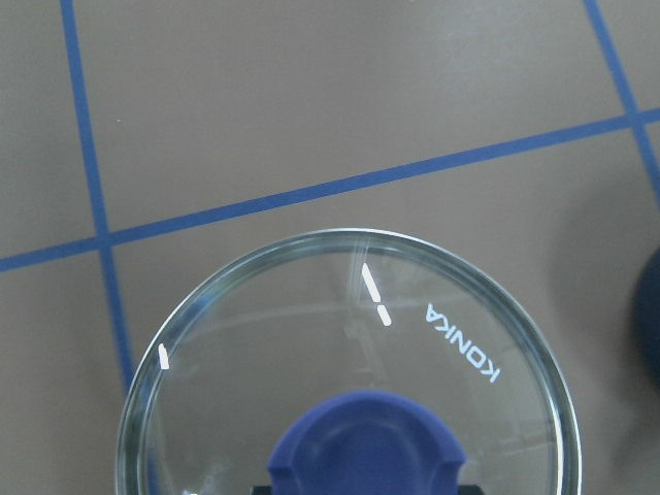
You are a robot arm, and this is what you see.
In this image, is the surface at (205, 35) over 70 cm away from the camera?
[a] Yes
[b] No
[b]
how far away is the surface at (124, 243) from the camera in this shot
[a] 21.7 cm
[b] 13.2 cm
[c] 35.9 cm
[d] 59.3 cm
[c]
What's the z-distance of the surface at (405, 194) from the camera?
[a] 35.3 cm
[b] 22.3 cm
[a]
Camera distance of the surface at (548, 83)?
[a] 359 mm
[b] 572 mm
[a]
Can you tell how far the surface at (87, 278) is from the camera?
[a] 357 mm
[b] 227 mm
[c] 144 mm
[a]
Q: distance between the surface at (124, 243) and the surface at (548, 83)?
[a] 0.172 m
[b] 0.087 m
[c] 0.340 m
[c]
